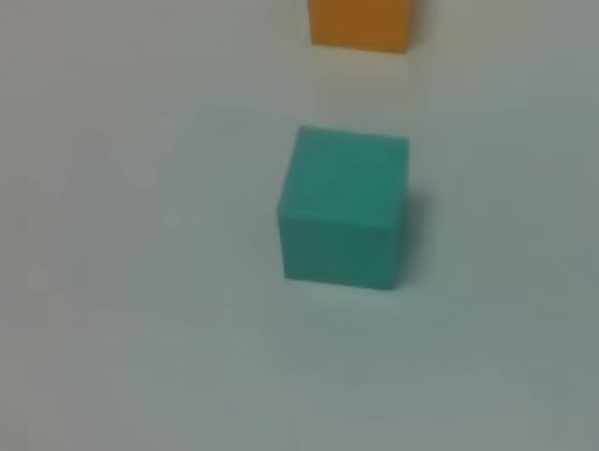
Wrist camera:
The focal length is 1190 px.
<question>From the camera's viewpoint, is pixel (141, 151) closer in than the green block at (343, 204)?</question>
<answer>No.</answer>
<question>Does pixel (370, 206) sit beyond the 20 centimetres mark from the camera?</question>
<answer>Yes.</answer>
